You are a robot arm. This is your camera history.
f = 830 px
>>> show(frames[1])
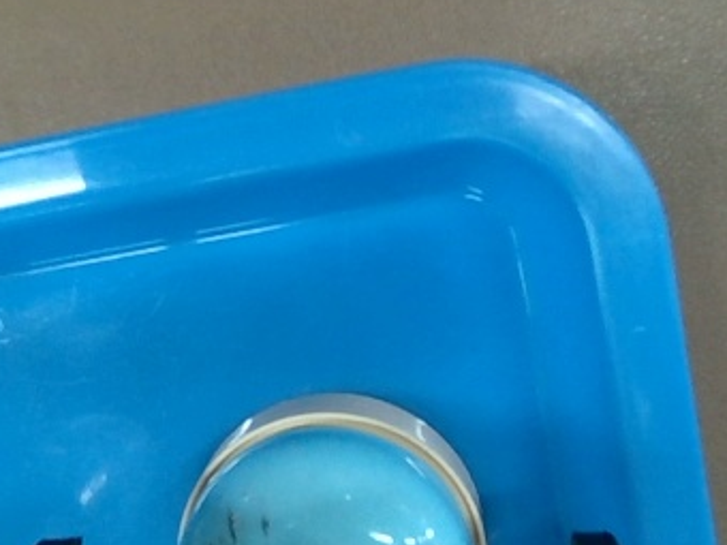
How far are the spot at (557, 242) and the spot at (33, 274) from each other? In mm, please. 114
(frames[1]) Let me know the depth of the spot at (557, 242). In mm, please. 159
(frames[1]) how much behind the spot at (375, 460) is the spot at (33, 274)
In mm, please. 26
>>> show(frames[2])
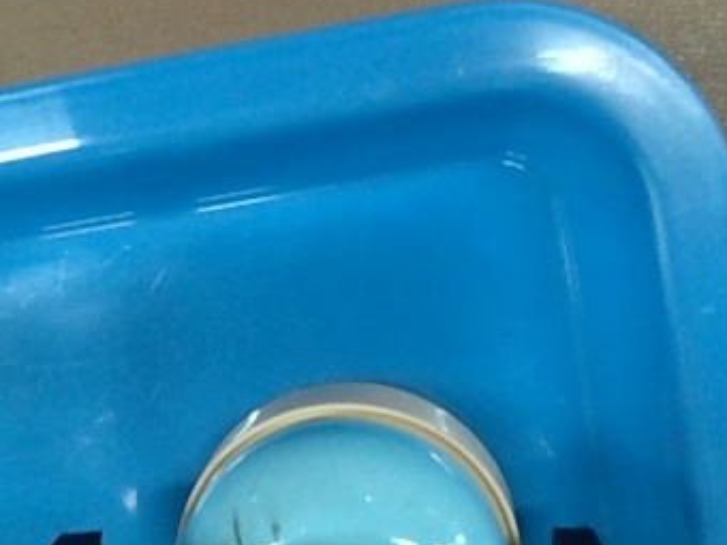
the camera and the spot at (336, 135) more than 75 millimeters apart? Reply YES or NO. YES
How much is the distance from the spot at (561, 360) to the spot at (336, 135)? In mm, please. 62
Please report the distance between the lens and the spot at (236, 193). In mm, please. 158
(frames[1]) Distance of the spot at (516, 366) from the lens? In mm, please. 179
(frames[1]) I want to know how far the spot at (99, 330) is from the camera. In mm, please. 185
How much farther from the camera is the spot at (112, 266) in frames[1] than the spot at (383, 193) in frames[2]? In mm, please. 24
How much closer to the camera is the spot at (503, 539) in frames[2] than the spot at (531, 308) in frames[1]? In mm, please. 32
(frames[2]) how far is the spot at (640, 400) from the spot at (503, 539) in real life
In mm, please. 34
